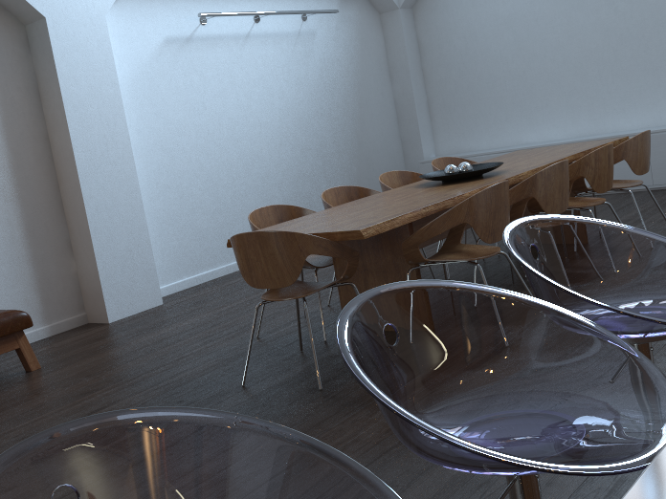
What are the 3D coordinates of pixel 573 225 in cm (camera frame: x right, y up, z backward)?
(57, 6, -205)

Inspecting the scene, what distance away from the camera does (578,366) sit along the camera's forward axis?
1483 mm

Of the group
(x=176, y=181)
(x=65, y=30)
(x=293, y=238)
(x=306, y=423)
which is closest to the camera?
(x=306, y=423)

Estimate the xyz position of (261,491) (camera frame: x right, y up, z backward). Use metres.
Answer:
(-0.09, -0.30, -1.06)

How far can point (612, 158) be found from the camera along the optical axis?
5852 millimetres

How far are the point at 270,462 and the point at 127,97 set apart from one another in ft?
22.8

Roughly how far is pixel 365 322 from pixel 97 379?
13.7 ft

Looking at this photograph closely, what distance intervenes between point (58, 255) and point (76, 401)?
7.94 ft

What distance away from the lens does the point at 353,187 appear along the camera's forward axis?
21.0 feet

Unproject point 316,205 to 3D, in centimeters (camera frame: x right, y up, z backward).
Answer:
(-19, 51, -963)

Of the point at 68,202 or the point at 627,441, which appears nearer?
the point at 627,441

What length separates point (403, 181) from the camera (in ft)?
22.9

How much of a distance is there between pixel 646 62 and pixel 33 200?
6.52 metres

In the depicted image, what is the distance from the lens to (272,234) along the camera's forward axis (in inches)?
169

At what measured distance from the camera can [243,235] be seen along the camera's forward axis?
4377mm

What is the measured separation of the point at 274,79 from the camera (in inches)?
361

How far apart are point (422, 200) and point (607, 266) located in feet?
10.2

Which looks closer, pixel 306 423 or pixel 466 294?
pixel 466 294

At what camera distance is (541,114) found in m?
10.1

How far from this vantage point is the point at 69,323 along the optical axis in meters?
7.01

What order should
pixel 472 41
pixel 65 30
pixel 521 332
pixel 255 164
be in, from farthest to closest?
pixel 472 41, pixel 255 164, pixel 65 30, pixel 521 332

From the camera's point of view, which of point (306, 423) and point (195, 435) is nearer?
point (195, 435)

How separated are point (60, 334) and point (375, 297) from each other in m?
5.93
